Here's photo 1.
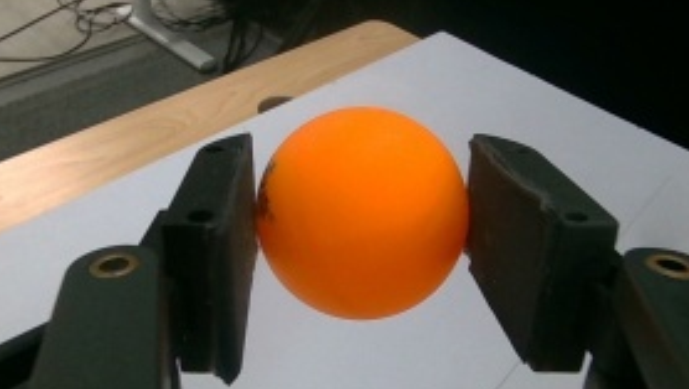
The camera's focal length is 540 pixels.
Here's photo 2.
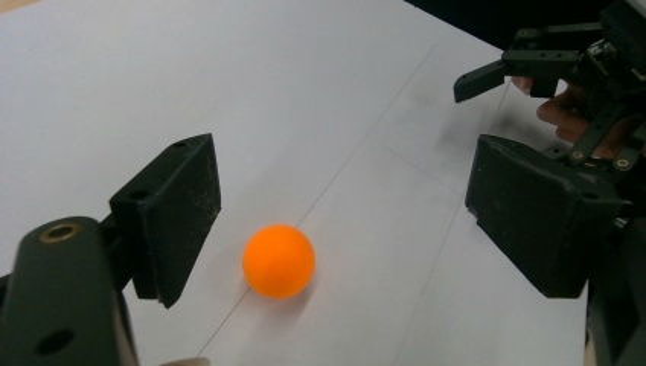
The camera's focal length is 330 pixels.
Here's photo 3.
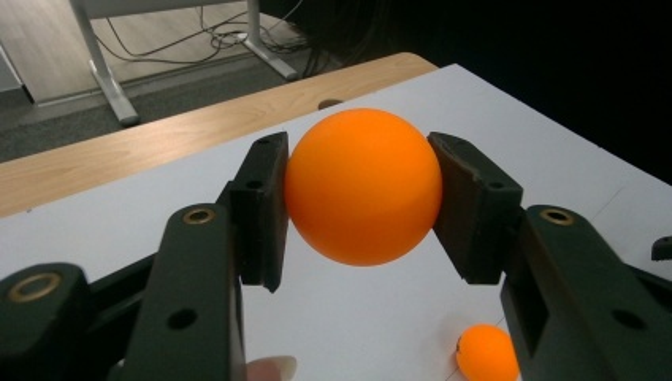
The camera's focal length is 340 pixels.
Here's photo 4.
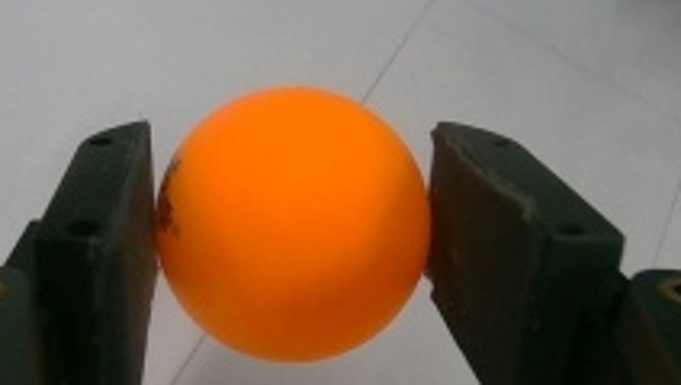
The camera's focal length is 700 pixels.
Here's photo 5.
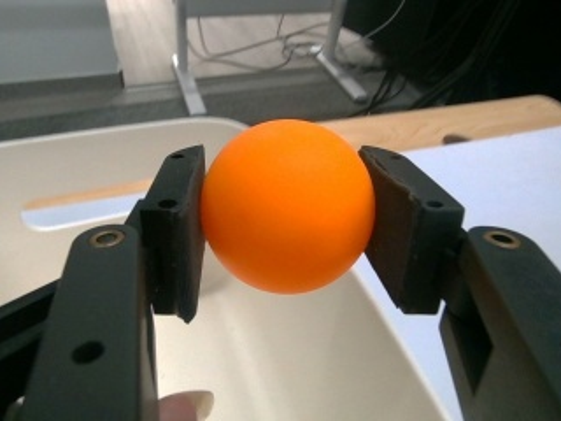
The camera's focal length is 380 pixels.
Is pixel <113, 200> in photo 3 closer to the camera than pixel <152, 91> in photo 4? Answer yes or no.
No.
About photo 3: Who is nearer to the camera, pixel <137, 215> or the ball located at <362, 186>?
ball located at <362, 186>
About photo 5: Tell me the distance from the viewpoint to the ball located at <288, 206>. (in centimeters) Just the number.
9.1
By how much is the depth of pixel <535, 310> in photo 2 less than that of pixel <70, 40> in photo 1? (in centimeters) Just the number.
168.1
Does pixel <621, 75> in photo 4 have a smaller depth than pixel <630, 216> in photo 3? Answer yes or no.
Yes.
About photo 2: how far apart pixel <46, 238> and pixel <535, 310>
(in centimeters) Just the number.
26.7
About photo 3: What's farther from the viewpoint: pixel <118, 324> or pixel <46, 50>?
pixel <46, 50>
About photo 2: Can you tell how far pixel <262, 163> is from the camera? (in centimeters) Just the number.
24.3
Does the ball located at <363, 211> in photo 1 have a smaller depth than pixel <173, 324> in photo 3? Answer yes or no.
No.
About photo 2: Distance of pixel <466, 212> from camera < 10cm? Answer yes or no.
No.
